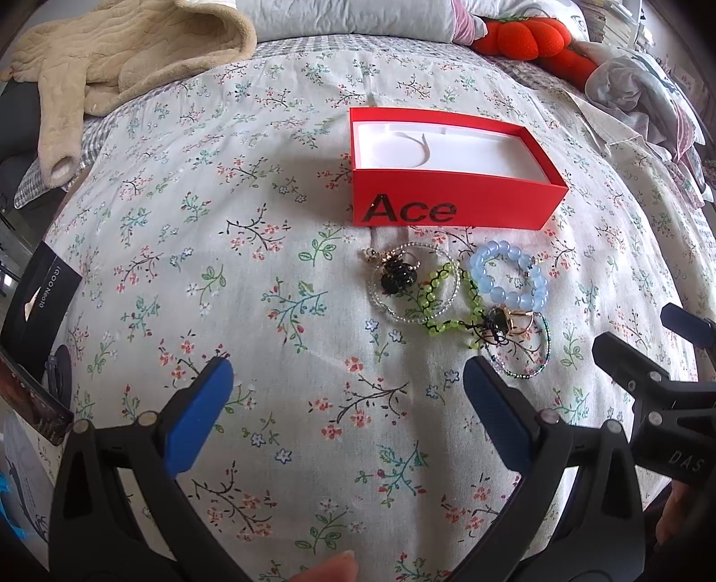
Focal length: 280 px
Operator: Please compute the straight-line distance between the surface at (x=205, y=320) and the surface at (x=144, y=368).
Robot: 6.3 centimeters
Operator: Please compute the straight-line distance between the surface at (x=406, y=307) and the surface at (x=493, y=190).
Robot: 10.7 centimeters
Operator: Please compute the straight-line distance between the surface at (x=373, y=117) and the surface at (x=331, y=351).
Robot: 19.6 centimeters
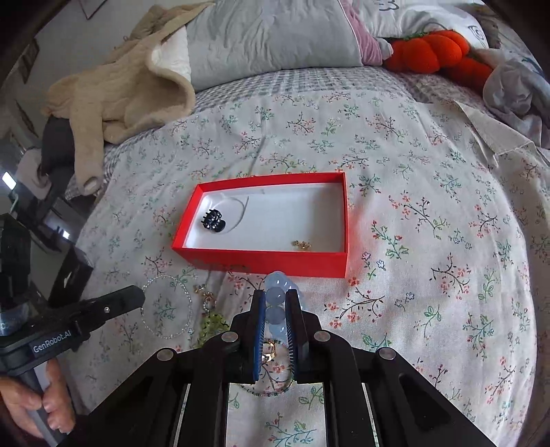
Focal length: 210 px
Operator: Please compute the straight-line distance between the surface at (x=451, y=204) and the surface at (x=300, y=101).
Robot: 33.3 centimeters
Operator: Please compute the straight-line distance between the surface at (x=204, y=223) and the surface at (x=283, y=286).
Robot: 13.4 centimeters
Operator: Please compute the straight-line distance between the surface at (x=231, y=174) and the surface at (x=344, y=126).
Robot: 22.1 centimeters
